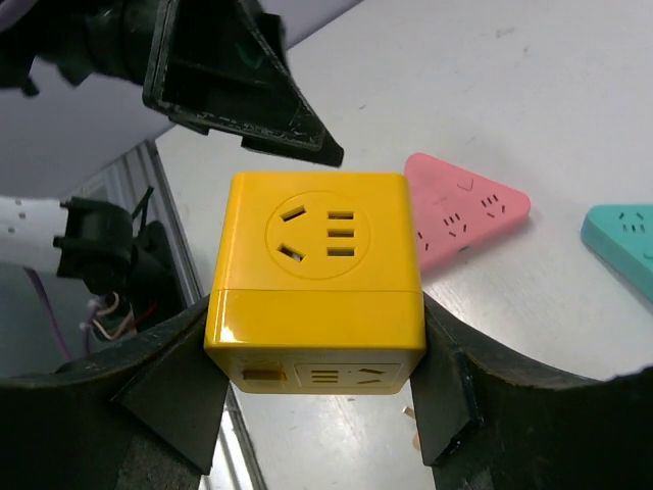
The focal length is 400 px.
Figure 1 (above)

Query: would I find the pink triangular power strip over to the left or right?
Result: right
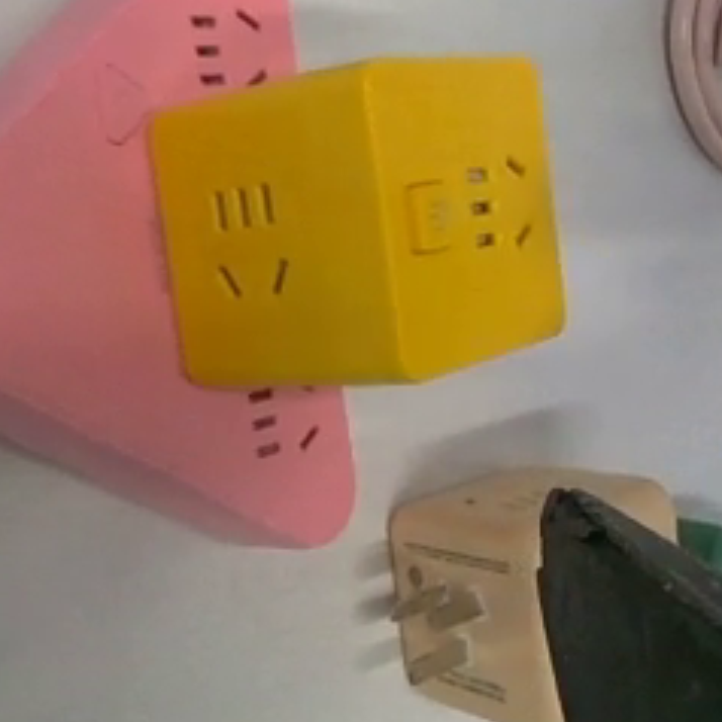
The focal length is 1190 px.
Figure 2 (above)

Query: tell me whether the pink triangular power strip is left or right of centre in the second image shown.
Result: left
